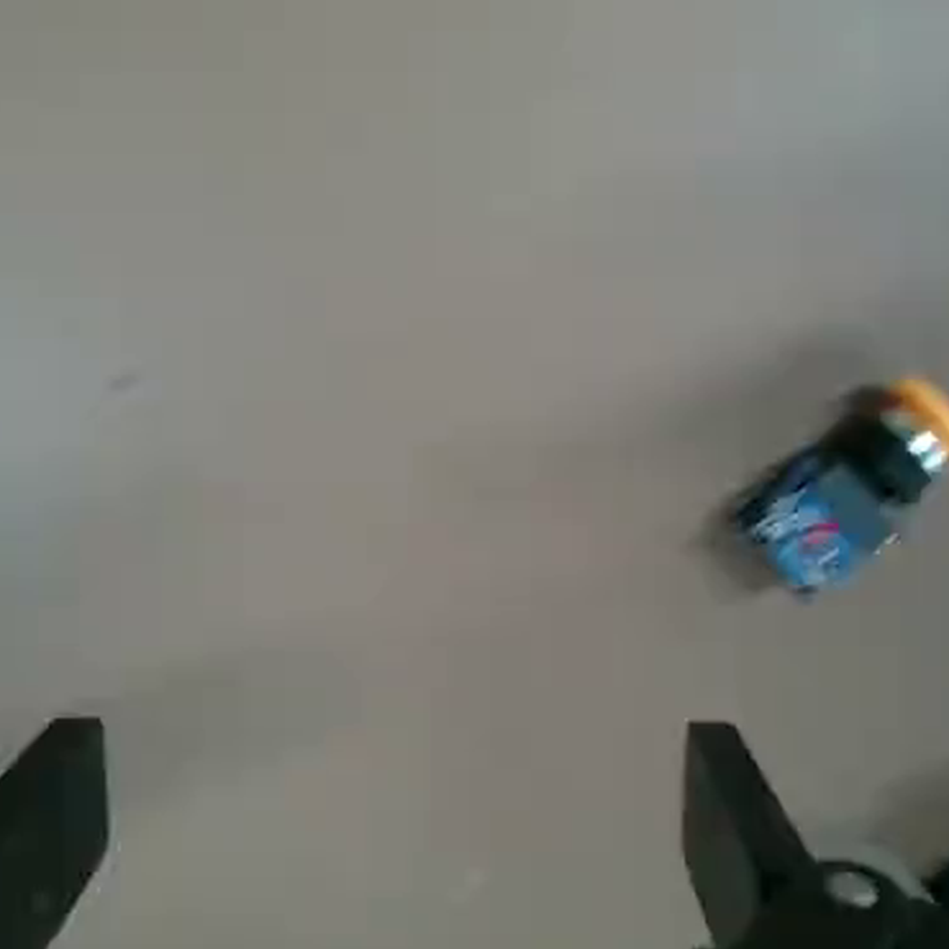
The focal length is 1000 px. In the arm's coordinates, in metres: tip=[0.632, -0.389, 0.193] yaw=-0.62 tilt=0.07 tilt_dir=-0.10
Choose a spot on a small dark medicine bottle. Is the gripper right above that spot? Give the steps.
Small dark medicine bottle: pixel (827, 503)
Where the gripper would land: (404, 509)
Offset right in the image ~ 0.140 m
Offset up in the image ~ 0.004 m
Image right, in the arm's axes = (cos(yaw), sin(yaw)) = (cos(-0.62), sin(-0.62)) = (0.814, -0.581)
Image up, in the arm's axes = (-sin(yaw), cos(yaw)) = (0.581, 0.814)
Move = offset right * image right + offset up * image up = 0.140 * (0.814, -0.581) + 0.004 * (0.581, 0.814) = (0.116, -0.078) m
Target = tip + move = (0.632, -0.389) + (0.116, -0.078) = (0.748, -0.467) m
Length of the move = sqrt(0.116**2 + (-0.078)**2) = 0.140 m
Lined up (within 0.02 m)? 0.140 >= 0.02, so no
